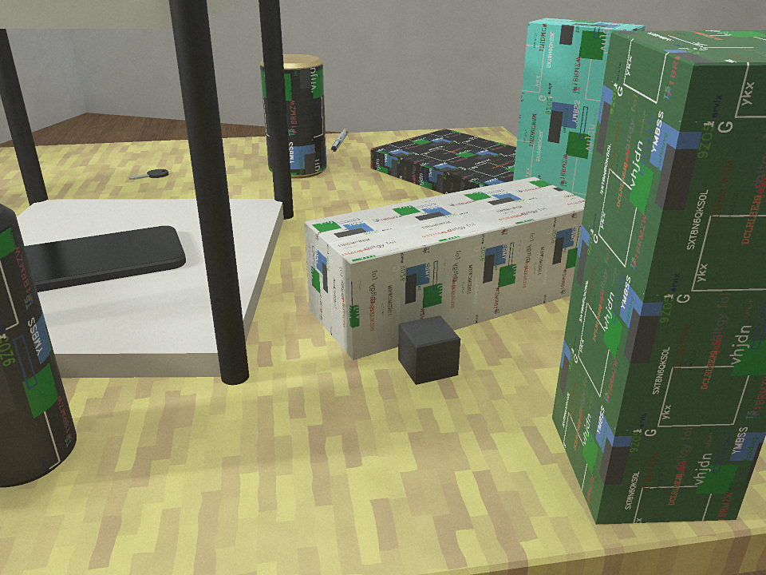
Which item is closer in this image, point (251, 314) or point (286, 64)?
point (251, 314)

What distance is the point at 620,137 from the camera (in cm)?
27.1

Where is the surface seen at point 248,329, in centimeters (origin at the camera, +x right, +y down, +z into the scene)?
(-9.2, 2.9, 45.5)

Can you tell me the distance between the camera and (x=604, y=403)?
29.4cm

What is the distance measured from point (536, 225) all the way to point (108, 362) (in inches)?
11.37

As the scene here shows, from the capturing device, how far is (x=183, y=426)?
0.37m

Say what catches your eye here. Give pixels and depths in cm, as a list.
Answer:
- box (441, 260): 42.6 cm
- can (302, 114): 70.1 cm

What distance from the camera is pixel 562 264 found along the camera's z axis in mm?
482

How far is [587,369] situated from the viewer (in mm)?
315

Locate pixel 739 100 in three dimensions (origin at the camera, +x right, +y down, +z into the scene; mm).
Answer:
(116, -61, 218)

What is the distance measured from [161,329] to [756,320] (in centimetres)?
33.1

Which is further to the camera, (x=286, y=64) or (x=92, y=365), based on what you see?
(x=286, y=64)

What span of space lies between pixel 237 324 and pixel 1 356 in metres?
0.12

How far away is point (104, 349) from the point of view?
406 millimetres

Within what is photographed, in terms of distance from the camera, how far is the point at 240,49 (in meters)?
3.51

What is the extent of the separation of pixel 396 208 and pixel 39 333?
0.802 feet

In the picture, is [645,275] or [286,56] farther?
[286,56]

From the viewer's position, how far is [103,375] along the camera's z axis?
409mm
